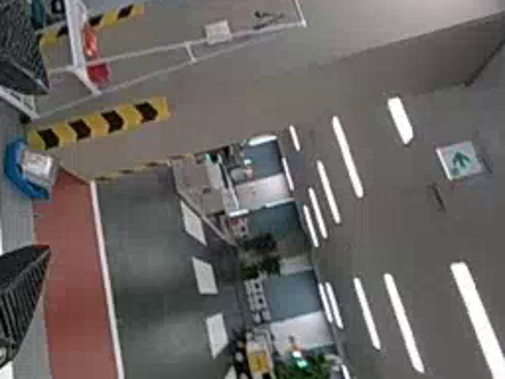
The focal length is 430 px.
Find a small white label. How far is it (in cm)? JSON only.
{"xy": [458, 154], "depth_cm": 286.4}
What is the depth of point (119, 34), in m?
2.47
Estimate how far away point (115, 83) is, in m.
2.33
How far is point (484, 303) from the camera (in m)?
3.41
